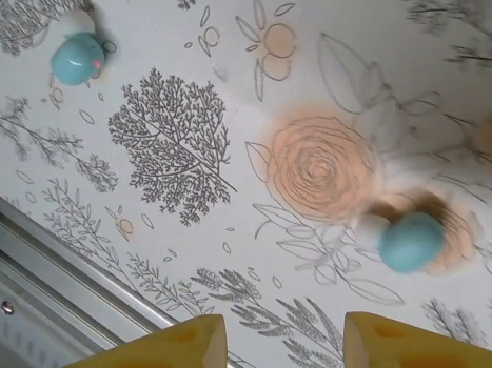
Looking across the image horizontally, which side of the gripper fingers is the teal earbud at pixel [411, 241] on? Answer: right
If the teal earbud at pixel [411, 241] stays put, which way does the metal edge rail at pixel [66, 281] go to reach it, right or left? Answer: right
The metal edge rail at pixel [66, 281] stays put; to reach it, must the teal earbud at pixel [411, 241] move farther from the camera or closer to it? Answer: farther
